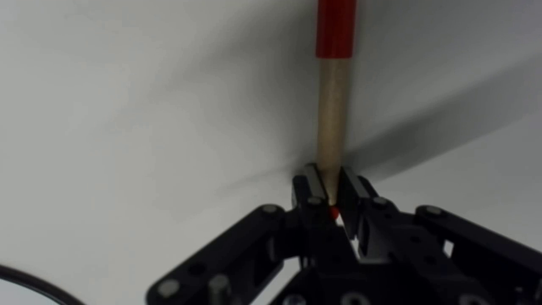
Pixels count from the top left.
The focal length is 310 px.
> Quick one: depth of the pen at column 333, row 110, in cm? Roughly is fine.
Approximately 15 centimetres.
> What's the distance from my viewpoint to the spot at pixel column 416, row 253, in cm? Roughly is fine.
Approximately 9 centimetres.
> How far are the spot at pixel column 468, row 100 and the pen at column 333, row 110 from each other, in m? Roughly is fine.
Approximately 0.06 metres.
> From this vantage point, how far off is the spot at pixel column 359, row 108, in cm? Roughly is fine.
Approximately 16 centimetres.
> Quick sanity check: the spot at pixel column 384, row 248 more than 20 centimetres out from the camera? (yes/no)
No.
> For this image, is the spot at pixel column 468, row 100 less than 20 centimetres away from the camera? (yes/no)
Yes.
